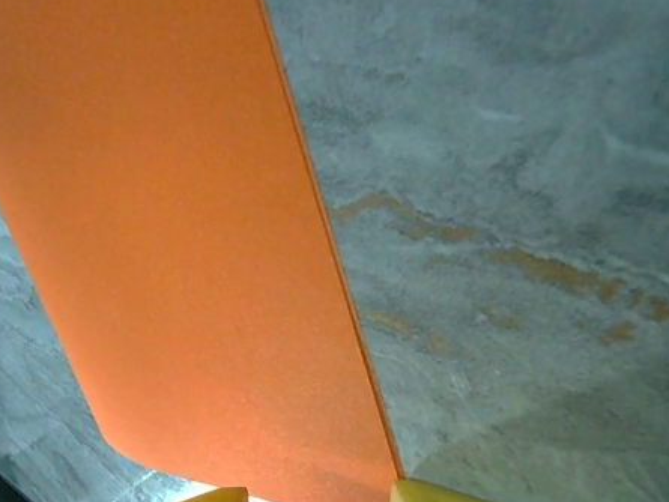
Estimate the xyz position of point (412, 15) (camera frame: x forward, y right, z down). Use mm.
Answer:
(57, 7, -22)

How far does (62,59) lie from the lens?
9.8cm

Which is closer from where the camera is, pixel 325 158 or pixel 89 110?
pixel 325 158

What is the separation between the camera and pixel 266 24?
0.07m

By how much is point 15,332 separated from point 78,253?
9.4 centimetres

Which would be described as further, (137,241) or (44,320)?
(44,320)

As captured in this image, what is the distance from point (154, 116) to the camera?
8.9 cm

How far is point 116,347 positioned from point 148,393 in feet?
0.04

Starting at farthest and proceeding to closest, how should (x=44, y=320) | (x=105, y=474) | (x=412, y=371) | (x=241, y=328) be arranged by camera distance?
(x=105, y=474)
(x=44, y=320)
(x=241, y=328)
(x=412, y=371)

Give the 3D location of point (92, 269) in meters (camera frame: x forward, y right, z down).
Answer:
(0.127, -0.053, 0.004)

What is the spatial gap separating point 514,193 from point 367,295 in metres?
0.03

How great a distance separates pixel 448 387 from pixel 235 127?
0.04 metres

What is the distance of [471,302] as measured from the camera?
67 mm

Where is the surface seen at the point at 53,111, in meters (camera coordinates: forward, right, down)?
(0.108, -0.052, -0.026)

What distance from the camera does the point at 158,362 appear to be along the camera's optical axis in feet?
0.41

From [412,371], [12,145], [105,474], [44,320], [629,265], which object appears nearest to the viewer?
[629,265]

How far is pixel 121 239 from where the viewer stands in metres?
0.11

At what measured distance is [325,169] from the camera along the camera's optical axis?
7.2 centimetres

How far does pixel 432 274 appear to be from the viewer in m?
0.07

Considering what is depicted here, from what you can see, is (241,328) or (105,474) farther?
(105,474)

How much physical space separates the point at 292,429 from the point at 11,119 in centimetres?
8.6

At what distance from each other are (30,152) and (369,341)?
86 mm

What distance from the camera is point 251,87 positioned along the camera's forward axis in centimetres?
7.4
